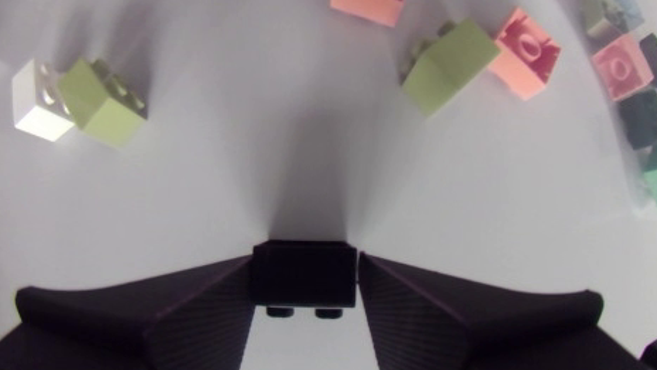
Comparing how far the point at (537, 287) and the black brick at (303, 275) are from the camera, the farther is the point at (537, 287).
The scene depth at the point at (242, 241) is 12.5 cm.
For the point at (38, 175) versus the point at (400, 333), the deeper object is the point at (38, 175).
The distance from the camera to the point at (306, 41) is 13.5 cm.
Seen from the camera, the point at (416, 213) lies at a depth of 12.9 cm.
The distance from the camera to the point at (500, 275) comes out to 12.8 cm.
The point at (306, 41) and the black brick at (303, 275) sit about 10.0 cm from each other.
